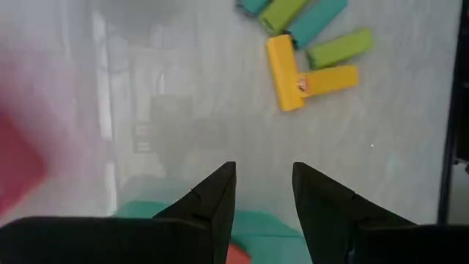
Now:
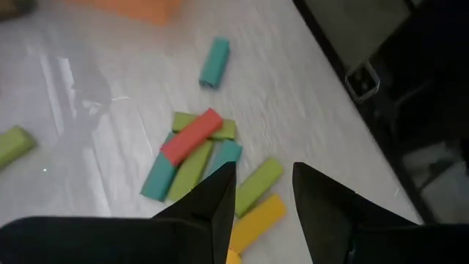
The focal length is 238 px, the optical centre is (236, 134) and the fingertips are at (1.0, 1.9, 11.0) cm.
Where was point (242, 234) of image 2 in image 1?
[318, 82]
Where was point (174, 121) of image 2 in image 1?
out of view
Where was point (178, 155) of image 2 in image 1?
out of view
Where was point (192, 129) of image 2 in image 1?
out of view
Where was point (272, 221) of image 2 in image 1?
[345, 86]
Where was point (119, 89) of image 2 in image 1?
out of view
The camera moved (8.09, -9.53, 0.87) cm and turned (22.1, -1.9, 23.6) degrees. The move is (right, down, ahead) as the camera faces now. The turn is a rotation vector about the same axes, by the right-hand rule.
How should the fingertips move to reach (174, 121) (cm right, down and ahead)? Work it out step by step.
Match in image 1: out of view, so can't triangulate
Estimated depth ≈ 28.1 cm
Right of the camera = (x - centre x) * depth / focal length = (174 - 236) * 28.1 / 238 = -7.3 cm
Down from the camera = (y - centre y) * depth / focal length = (121 - 134) * 28.1 / 238 = -1.5 cm
From the fingertips = (right, down, depth) - fingertips = (-7.3, -1.5, 28.1) - (1.0, 1.9, 11.0) = (-8.3, -3.4, 17.1) cm
Between the fingers? no
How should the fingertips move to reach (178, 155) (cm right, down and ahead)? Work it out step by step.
Match in image 1: out of view, so can't triangulate
Estimated depth ≈ 25.0 cm
Right of the camera = (x - centre x) * depth / focal length = (178 - 236) * 25.0 / 238 = -6.1 cm
Down from the camera = (y - centre y) * depth / focal length = (155 - 134) * 25.0 / 238 = 2.2 cm
From the fingertips = (right, down, depth) - fingertips = (-6.1, 2.2, 25.0) - (1.0, 1.9, 11.0) = (-7.1, 0.3, 14.0) cm
Between the fingers? no
